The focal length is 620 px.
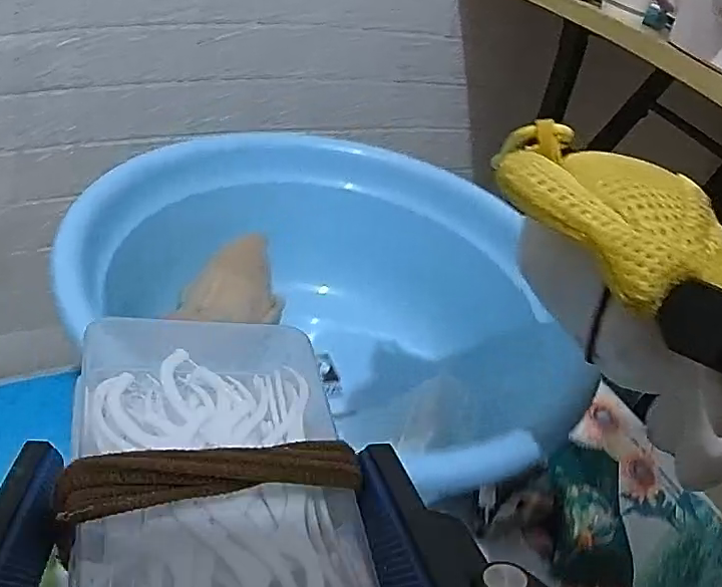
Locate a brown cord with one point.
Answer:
[200,476]

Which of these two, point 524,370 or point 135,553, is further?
point 524,370

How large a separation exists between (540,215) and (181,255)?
228 mm

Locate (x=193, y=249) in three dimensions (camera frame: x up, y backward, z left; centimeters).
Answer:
(2.5, -33.7, 9.4)

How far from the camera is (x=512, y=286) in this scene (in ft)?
1.115

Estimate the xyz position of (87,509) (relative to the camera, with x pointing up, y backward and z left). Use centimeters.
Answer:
(-3.6, -9.0, 4.3)

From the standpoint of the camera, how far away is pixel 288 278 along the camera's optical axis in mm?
381

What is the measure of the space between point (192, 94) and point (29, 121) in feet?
0.681

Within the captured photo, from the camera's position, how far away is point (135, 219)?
0.300 meters

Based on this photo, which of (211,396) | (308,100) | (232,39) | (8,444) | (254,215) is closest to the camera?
(211,396)

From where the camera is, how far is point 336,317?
0.383 meters

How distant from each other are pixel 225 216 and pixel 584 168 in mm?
237

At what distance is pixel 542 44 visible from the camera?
95.0 centimetres

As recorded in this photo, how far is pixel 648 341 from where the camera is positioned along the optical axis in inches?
5.92

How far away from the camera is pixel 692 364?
5.84 inches

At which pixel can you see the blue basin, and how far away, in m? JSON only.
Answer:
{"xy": [410, 264], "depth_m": 0.383}

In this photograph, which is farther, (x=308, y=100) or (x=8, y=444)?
(x=308, y=100)

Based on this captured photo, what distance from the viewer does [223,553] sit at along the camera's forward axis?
0.313ft

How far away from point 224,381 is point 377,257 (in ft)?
0.889
